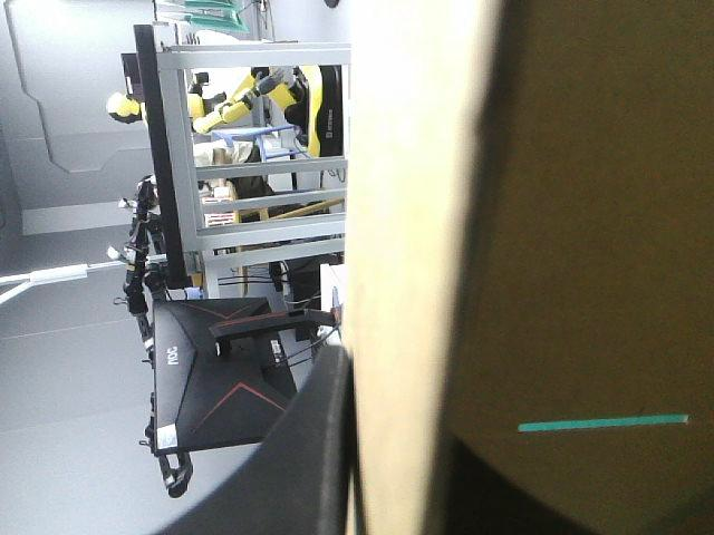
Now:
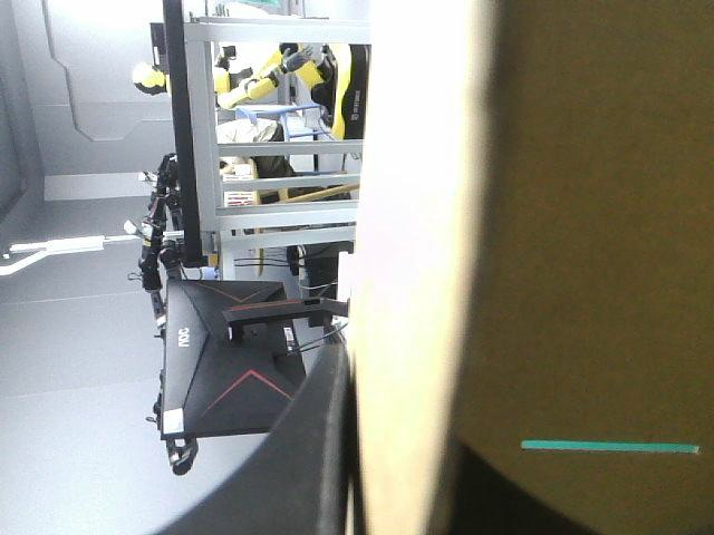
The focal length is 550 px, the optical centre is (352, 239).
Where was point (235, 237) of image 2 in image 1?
[218, 257]
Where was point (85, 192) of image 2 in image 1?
[64, 224]
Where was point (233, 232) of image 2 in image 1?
[215, 251]
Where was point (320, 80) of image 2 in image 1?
[293, 101]
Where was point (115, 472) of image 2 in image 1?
[110, 500]
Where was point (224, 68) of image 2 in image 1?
[198, 94]
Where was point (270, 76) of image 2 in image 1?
[243, 99]
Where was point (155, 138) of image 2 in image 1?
[133, 166]
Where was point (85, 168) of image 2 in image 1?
[63, 200]
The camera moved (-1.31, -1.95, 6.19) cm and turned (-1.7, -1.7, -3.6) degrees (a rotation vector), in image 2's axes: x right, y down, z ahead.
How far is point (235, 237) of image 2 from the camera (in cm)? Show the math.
In image 1: (218, 257)
Lens distortion: small
With the camera's turn undone = (218, 257) rotated by (1.7, 1.7, 3.6) degrees = (235, 233)
Disparity in y = 233 − 237 = -4 px, too small to triangulate
Depth ≈ 202.4 cm
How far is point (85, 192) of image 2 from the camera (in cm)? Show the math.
In image 1: (64, 224)
Lens distortion: small
With the camera's turn undone = (64, 224) rotated by (1.7, 1.7, 3.6) degrees = (86, 191)
Disparity in x = 86 − 85 = 1 px, too small to triangulate
Depth ≈ 497.9 cm
